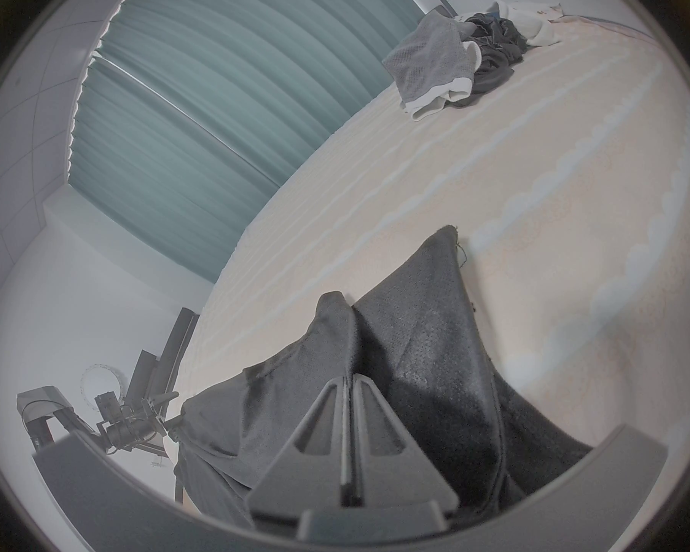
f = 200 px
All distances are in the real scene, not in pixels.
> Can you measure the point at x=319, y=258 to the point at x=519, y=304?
Straight-line distance, the point at x=319, y=258 to the point at x=519, y=304: 20.9 cm.
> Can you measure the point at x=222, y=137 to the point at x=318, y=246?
Straight-line distance, the point at x=222, y=137 to the point at x=318, y=246: 160.0 cm.
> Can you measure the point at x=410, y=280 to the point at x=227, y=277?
Straight-line distance, the point at x=410, y=280 to the point at x=227, y=277: 89.3 cm.
